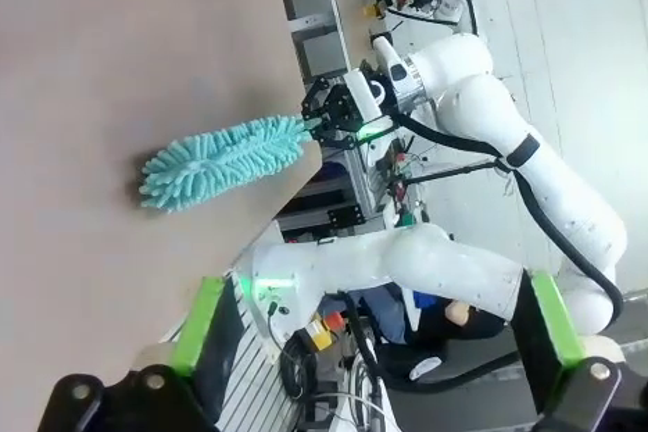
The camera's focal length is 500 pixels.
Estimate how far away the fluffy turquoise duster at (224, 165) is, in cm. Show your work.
Real span: about 6.8 cm
Endpoints: (212, 133), (232, 186)
Span in the image = sqrt((232 - 212)^2 + (186 - 133)^2) = 57 px
Depth = focal length * real span / span in the image = 500 * 6.8 / 57 = 59.6 cm
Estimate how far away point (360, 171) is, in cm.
181.6
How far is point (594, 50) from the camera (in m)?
2.786
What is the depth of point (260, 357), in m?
0.928
